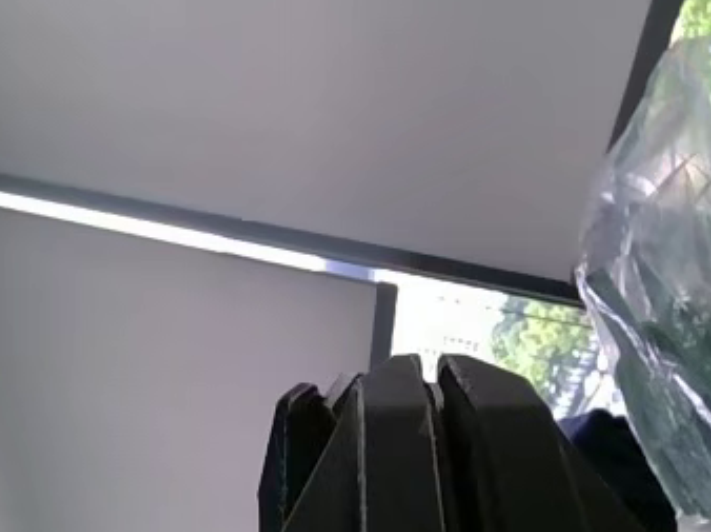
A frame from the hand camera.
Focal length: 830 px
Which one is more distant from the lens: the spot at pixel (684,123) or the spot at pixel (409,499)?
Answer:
the spot at pixel (684,123)
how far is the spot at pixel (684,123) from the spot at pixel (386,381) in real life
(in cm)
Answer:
~53.7 centimeters
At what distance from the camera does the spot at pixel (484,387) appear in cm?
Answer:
~8.0 centimeters
